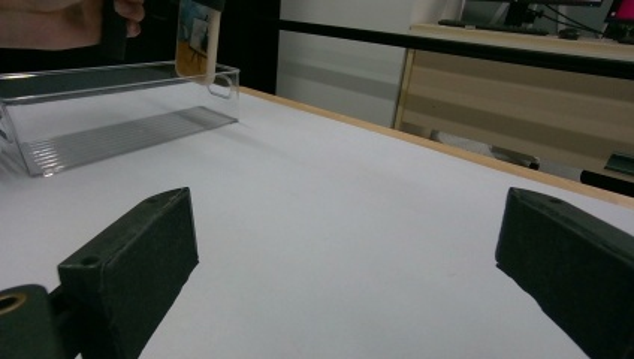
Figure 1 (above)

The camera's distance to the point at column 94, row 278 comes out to 6 centimeters.
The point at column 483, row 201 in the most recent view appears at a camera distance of 32 centimeters.
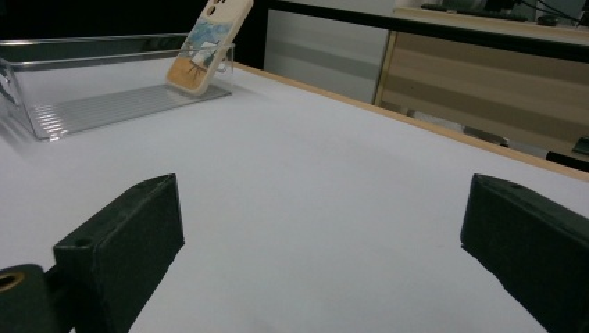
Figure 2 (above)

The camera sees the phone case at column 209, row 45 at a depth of 43 centimeters.
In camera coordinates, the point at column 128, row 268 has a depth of 7 centimeters.
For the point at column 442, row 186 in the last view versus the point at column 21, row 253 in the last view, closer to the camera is the point at column 21, row 253 in the last view.
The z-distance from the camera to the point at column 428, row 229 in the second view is 24 centimeters.
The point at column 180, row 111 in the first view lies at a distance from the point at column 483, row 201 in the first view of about 36 centimeters.
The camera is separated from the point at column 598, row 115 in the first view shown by 111 centimeters.
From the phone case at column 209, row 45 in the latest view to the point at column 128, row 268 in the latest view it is 42 centimeters.
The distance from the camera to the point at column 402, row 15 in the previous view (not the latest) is 134 centimeters.
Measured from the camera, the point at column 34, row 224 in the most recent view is 21 centimeters away.
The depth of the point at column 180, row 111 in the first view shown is 40 centimeters.
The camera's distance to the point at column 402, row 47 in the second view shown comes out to 136 centimeters.
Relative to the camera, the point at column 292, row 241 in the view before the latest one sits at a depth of 25 centimeters.
